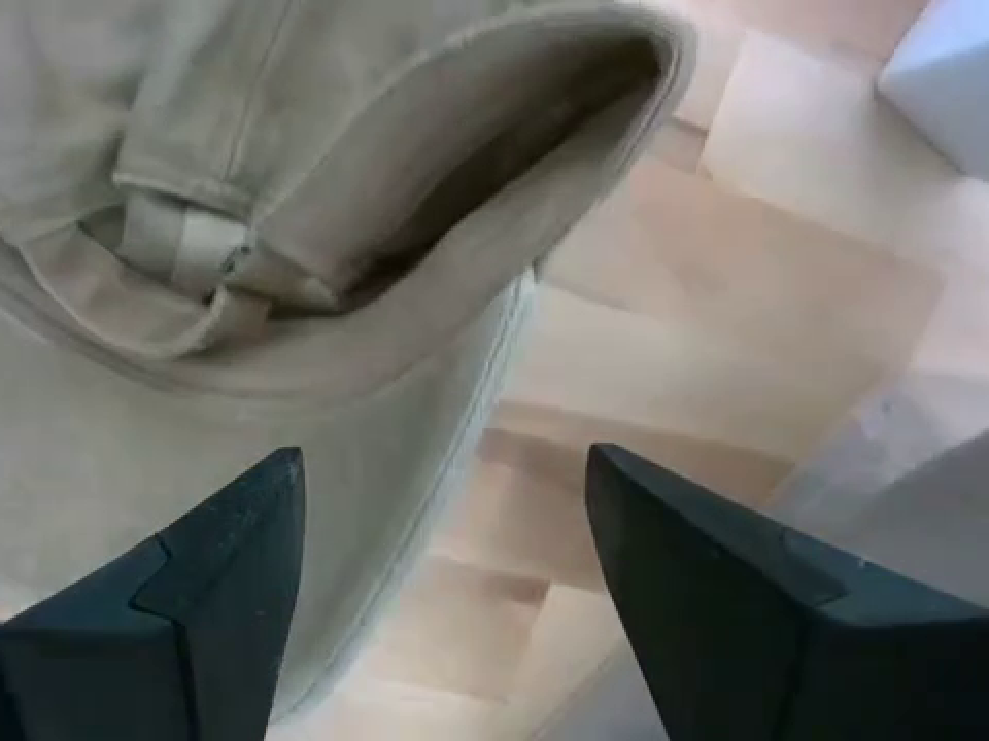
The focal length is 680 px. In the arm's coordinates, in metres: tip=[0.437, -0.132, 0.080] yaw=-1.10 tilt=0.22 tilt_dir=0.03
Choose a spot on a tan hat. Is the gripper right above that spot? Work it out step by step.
Tan hat: at (155, 229)
Where the gripper would land: (437, 440)
Error right in the image ≈ -0.067 m
Error up in the image ≈ 0.044 m
Image right, in the arm's axes = (cos(yaw), sin(yaw)) = (cos(-1.10), sin(-1.10)) = (0.454, -0.891)
Image up, in the arm's axes = (-sin(yaw), cos(yaw)) = (0.891, 0.454)
Move = error right * image right + error up * image up = -0.067 * (0.454, -0.891) + 0.044 * (0.891, 0.454) = (0.009, 0.080) m
Goal = tip + move = (0.437, -0.132) + (0.009, 0.080) = (0.446, -0.052) m
Length of the move = sqrt(0.009^2 + 0.080^2) = 0.081 m
Lined up (within 0.02 m)? 0.081 >= 0.02, so no
